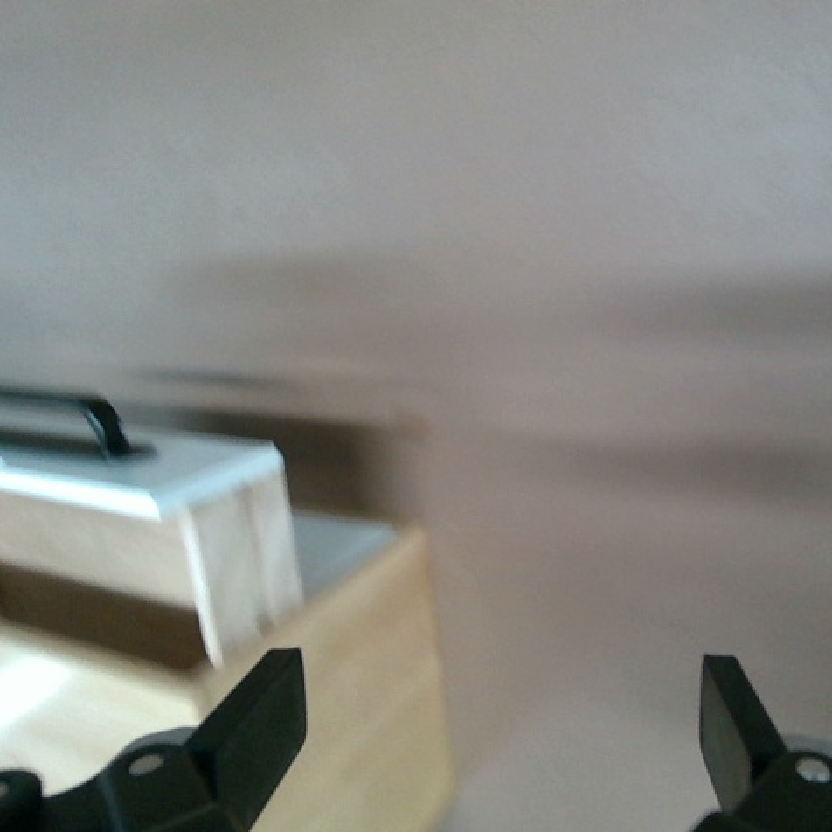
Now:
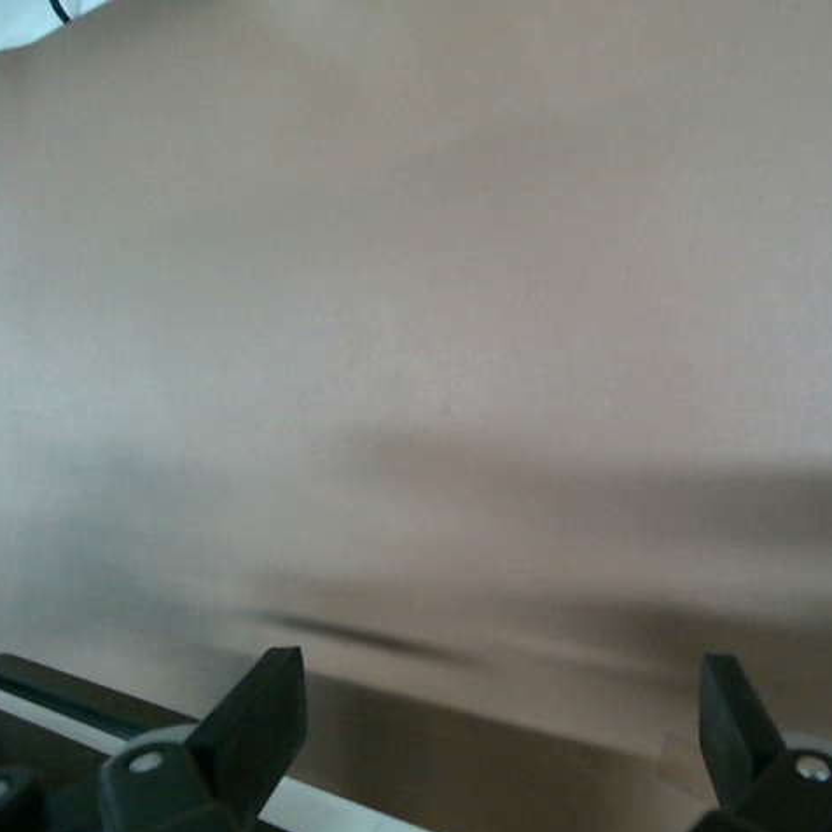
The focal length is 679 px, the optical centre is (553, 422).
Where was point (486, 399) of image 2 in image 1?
[259, 201]
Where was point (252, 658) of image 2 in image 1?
[137, 402]
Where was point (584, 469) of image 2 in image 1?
[324, 246]
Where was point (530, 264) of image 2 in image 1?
[272, 100]
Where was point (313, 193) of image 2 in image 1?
[105, 35]
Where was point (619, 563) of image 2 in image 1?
[351, 306]
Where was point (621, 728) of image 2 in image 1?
[365, 407]
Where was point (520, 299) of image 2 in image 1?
[269, 127]
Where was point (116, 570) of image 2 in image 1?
[19, 353]
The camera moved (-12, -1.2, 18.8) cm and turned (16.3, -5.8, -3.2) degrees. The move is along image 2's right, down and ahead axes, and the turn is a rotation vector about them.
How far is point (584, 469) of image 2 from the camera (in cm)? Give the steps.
In image 1: (324, 246)
Lens distortion: small
Corrected for the turn = (324, 246) rotated by (-16.3, 5.8, 3.2) degrees = (409, 435)
Shift in x = 409 - 584 = -175 px
Pixels from centre = 409 - 553 = -144 px
Depth = (focal length * move right - pixels from centre * move ahead) / shift = (679 * (-12) - (-144) * 18.8) / (-175) = (-8148 - (-2707.2)) / (-175) = -5440.8 / (-175) = 31.1 cm
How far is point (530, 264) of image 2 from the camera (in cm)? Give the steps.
In image 1: (272, 100)
Lens distortion: small
Corrected for the turn = (272, 100) rotated by (-16.3, 5.8, 3.2) degrees = (381, 309)
Shift in x = 381 - 530 = -149 px
Pixels from centre = 381 - 553 = -172 px
Depth = (focal length * move right - pixels from centre * move ahead) / shift = (679 * (-12) - (-172) * 18.8) / (-149) = (-8148 - (-3233.6)) / (-149) = -4914.4 / (-149) = 33.0 cm
